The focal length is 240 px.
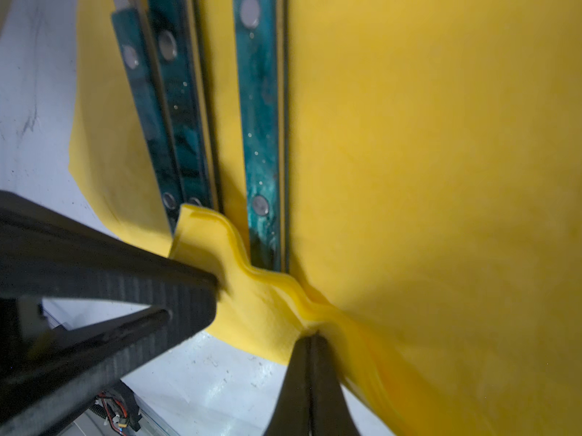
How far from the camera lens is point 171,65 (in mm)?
73

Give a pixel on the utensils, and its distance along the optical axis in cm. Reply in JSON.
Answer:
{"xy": [259, 132], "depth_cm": 6.7}

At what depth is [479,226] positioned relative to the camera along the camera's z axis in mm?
52

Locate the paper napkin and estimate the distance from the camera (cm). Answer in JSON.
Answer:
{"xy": [454, 151], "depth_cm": 5.0}

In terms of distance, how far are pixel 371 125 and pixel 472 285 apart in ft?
0.14

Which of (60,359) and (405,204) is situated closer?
(405,204)

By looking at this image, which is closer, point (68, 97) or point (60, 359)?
point (60, 359)

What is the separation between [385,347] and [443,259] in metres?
0.04

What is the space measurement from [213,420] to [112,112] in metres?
0.20

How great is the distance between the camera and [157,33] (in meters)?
0.07

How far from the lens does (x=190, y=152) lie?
82 mm

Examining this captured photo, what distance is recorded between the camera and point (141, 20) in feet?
0.25

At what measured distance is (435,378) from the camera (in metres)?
0.07

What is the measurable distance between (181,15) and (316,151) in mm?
49

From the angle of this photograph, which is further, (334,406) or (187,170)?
(187,170)

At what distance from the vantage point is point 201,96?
0.251 feet

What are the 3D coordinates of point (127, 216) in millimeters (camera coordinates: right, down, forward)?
(-88, -1, 140)

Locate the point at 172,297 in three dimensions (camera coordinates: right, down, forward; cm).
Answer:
(-3.9, 2.5, 8.5)

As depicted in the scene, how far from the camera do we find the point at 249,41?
6.0cm
